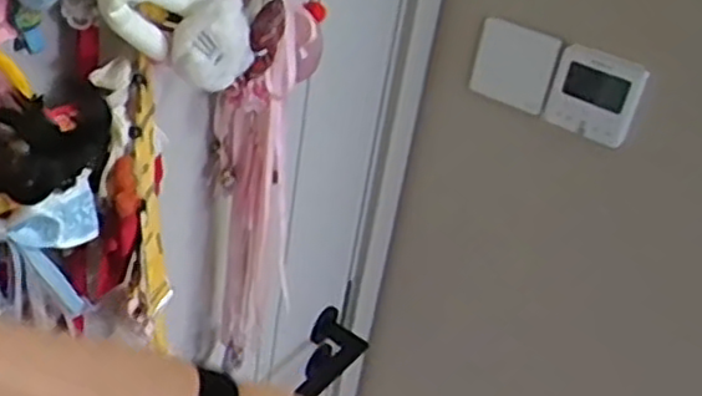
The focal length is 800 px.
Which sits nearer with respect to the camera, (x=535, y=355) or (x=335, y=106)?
(x=335, y=106)

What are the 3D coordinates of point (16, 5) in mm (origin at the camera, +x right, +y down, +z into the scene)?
(-165, -95, 394)

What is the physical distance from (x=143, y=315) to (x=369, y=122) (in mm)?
439

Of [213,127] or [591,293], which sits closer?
[213,127]

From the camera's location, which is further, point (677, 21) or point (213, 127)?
point (677, 21)

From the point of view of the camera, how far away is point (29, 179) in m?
0.41

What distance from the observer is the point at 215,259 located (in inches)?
28.71

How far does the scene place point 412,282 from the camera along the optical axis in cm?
116.9

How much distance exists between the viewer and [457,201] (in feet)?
3.48

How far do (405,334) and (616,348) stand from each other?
0.993 feet

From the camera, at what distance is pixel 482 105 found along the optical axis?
93.6 centimetres

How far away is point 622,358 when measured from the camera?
114.1 cm

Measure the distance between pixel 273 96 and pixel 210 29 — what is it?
0.14 metres

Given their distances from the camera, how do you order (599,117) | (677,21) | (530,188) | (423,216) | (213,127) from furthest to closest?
1. (423,216)
2. (530,188)
3. (599,117)
4. (677,21)
5. (213,127)

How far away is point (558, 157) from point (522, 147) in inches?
1.71

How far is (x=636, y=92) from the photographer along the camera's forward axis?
83.0 cm

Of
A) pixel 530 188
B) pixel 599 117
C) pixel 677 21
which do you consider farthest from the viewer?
pixel 530 188

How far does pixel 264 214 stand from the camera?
2.222 feet

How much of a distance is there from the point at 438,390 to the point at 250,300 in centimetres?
59.8

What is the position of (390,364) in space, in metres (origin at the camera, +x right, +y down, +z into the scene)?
(0.061, 0.257, 1.242)

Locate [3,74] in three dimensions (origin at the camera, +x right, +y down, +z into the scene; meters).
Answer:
(-0.170, -0.060, 0.389)

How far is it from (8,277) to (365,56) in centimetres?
51.4

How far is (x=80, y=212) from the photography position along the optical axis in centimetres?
47.4
